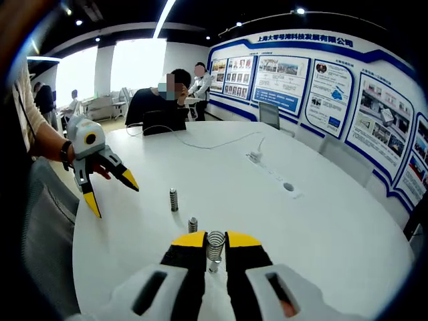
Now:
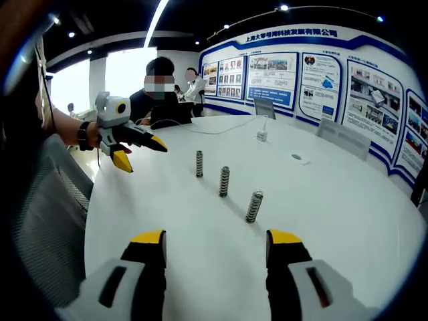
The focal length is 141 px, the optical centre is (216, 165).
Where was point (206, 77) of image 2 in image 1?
[214, 73]
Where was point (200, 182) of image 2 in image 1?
[174, 218]
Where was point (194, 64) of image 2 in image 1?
[204, 59]
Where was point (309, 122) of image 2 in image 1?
[314, 132]
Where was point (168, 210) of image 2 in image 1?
[139, 246]
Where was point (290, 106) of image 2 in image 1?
[296, 113]
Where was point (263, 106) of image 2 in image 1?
[267, 110]
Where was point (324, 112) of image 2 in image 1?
[330, 124]
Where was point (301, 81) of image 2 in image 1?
[310, 88]
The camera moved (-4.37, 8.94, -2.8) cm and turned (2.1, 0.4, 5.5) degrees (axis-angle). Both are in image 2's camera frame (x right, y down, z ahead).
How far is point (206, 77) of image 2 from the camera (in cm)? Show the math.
In image 1: (214, 73)
Lens distortion: too large to triangulate
Estimated depth ≈ 381.1 cm
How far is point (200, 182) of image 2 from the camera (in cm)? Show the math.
In image 1: (174, 218)
Lens distortion: too large to triangulate
Estimated depth ≈ 28.7 cm
